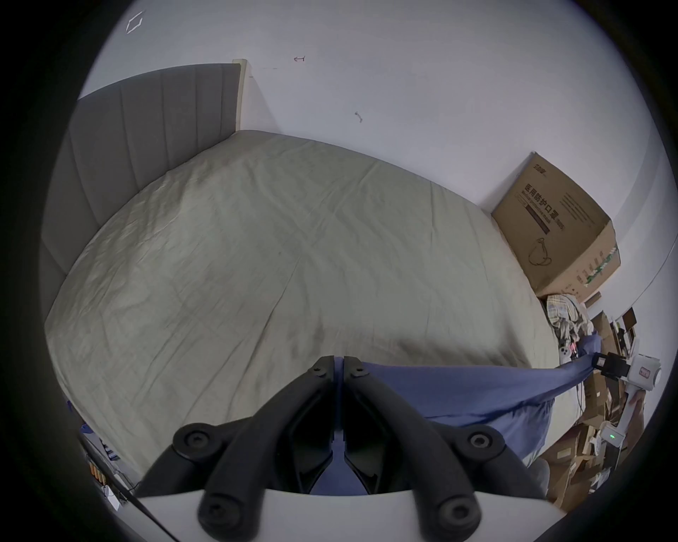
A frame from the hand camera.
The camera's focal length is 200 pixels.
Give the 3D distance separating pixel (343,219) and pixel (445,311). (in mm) Approx. 309 mm.
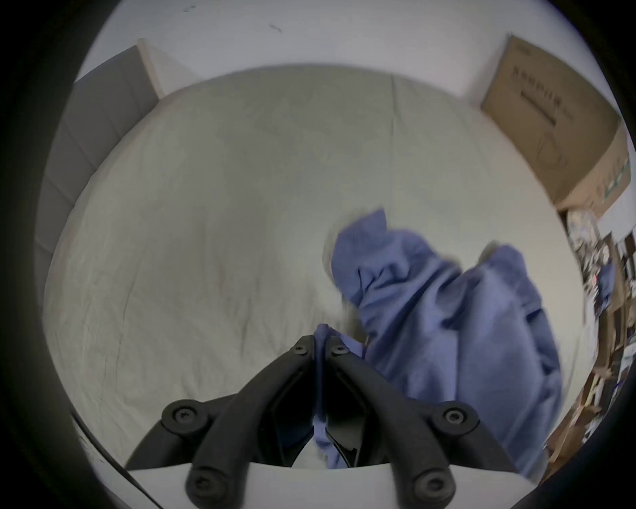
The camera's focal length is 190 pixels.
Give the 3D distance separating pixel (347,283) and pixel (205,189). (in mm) Approx. 202 mm.
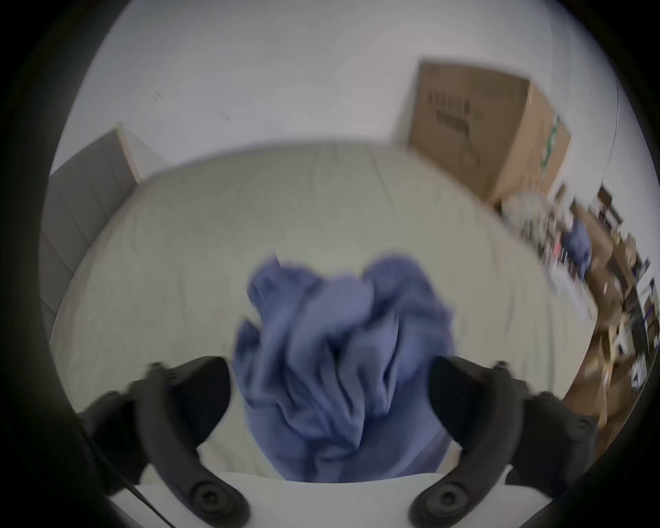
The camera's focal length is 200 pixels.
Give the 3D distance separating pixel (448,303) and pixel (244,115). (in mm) Approx. 1008 mm.
